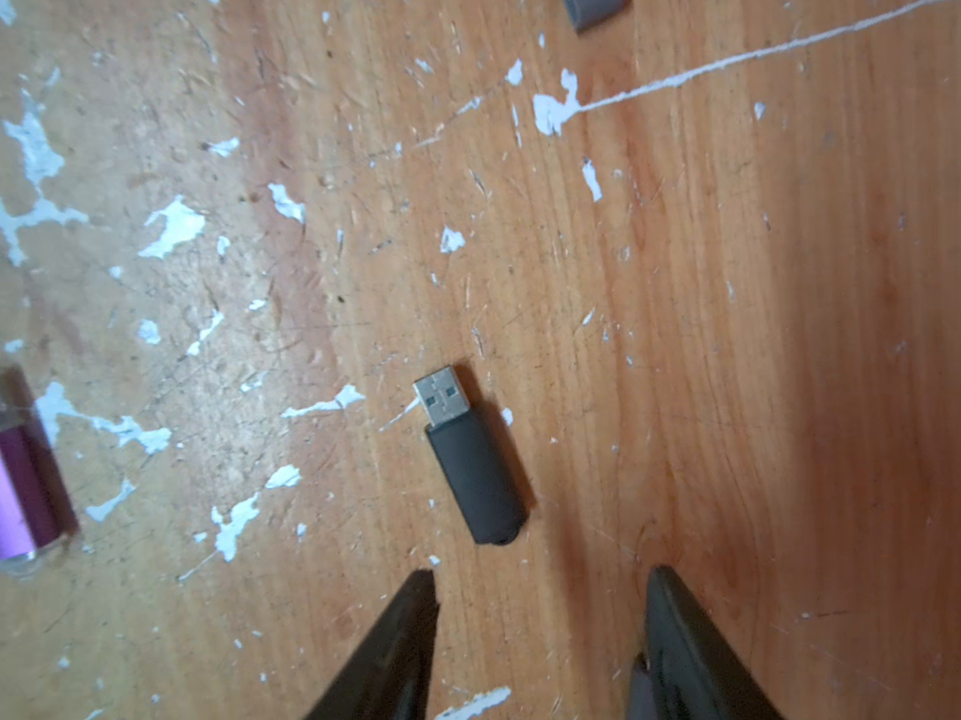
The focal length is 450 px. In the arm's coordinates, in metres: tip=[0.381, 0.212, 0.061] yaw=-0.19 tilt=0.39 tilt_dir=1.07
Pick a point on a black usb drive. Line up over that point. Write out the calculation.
Black usb drive: pixel (491, 505)
Spot straight below the gripper: (529, 503)
Offset right in the picture ≈ -0.012 m
Offset up in the picture ≈ 0.002 m
Picture right, in the arm's axes = (cos(yaw), sin(yaw)) = (cos(-0.19), sin(-0.19)) = (0.982, -0.189)
Picture up, in the arm's axes = (-sin(yaw), cos(yaw)) = (0.189, 0.982)
Move = offset right × picture right + offset up × picture up = -0.012 × (0.982, -0.189) + 0.002 × (0.189, 0.982) = (-0.011, 0.004) m
New position = tip + move = (0.381, 0.212) + (-0.011, 0.004) = (0.370, 0.216) m
Length of the move = √((-0.011)² + 0.004²) = 0.012 m
Lined up to begin with (within 0.02 m)? 0.012 < 0.02, so yes
